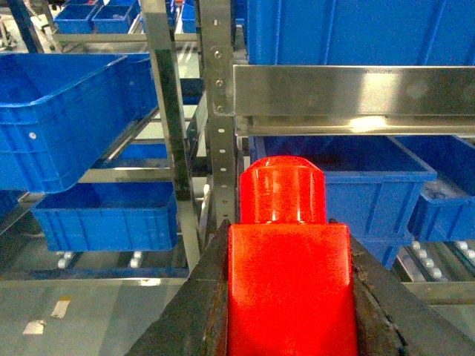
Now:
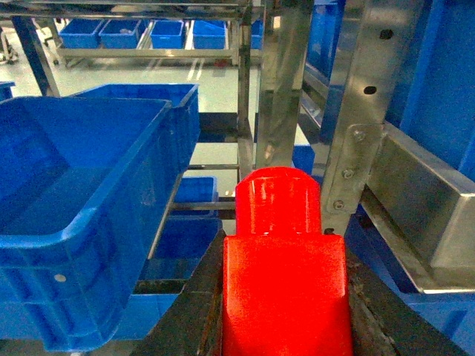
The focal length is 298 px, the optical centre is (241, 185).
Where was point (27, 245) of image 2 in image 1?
[11, 107]
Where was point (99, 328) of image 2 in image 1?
[61, 178]
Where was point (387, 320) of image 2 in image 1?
on the gripper
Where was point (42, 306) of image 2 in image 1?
[22, 154]
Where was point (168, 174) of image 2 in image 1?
[126, 111]
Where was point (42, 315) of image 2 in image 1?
[24, 162]
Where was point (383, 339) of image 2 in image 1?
on the gripper
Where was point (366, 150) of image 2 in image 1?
[229, 66]
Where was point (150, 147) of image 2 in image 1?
[103, 81]
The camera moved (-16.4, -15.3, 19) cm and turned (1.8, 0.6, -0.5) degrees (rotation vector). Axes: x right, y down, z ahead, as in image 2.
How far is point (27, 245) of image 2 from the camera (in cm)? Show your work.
Match in image 1: (11, 107)
Lens distortion: small
Without the rotation = (11, 107) rotated by (-1.8, -0.6, 0.5) degrees = (8, 114)
Disparity in y = 114 - 245 = -131 px
Pixels from centre = 114 - 185 = -71 px
Depth = (focal length * move down - pixels from centre * move ahead) / disparity = (298 * (-15.3) - (-71) * 19) / (-131) = (-4559.4 - (-1349)) / (-131) = -3210.4 / (-131) = 24.5 cm
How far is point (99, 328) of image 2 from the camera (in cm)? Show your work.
Match in image 1: (61, 178)
Lens distortion: small
Without the rotation = (61, 178) rotated by (-1.8, -0.6, 0.5) degrees = (57, 186)
Disparity in y = 186 - 328 = -142 px
Pixels from centre = 186 - 185 = 1 px
Depth = (focal length * move down - pixels from centre * move ahead) / disparity = (298 * (-15.3) - 1 * 19) / (-142) = (-4559.4 - 19) / (-142) = -4578.4 / (-142) = 32.2 cm
